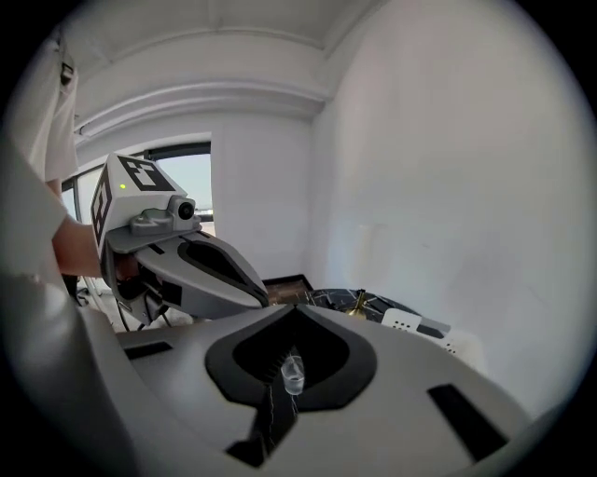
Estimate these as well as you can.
What's nearer the camera in this picture, the point at x=416, y=219 or the point at x=350, y=178? The point at x=416, y=219.
distance from the point at x=350, y=178 to the point at x=277, y=189, in centimeters? Round it. 85 cm.
distance camera the point at x=277, y=189
[centimeters] Round it. 149 cm.
Would you say the point at x=178, y=241 or the point at x=268, y=255 is farther from the camera? The point at x=268, y=255.
I need the actual distance from the point at x=268, y=255 to the point at x=178, y=241, not the on-screen one. [centimeters] Round it. 167 cm.
what is distance of the point at x=423, y=272 to the camera
[centimeters] Round it. 48 cm.
